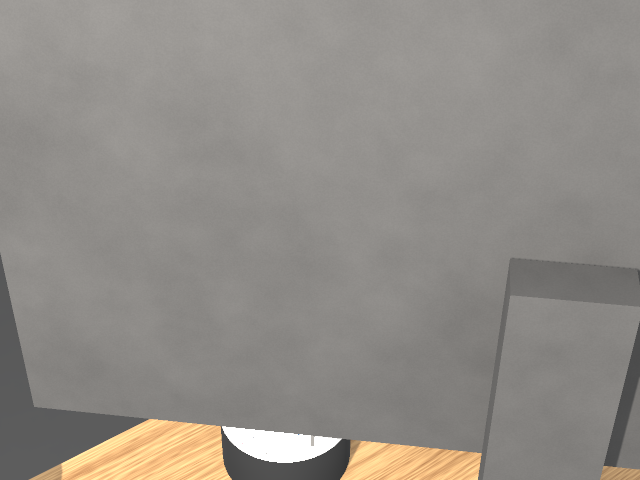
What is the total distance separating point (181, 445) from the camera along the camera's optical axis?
0.764 meters

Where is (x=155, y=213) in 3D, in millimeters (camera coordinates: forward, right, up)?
(495, -74, 12)

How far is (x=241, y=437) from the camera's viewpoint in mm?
700

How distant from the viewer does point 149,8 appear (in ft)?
1.419

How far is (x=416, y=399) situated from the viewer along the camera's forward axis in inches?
21.50

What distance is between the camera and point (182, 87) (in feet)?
1.486

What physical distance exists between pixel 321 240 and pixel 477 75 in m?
0.108

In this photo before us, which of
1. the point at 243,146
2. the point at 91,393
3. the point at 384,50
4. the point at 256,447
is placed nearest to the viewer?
the point at 384,50

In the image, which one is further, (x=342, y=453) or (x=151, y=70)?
(x=342, y=453)

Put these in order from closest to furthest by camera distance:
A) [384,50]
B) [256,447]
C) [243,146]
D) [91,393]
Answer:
[384,50], [243,146], [91,393], [256,447]

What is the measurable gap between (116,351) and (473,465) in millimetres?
304

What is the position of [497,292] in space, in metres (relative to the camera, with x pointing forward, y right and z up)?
(0.498, 0.081, -0.024)

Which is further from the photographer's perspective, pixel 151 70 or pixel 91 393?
pixel 91 393

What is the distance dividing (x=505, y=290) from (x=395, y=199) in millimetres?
68

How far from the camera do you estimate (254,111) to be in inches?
17.93

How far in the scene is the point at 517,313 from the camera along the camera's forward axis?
0.469 m

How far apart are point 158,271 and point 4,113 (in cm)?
10.2

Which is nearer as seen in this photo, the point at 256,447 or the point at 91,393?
the point at 91,393

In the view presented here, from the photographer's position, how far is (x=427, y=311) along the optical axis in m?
0.510

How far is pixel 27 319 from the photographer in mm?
547

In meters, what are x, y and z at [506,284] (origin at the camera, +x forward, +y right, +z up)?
(0.490, 0.083, -0.020)

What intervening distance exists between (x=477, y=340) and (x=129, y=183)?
0.581ft

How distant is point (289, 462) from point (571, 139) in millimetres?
338
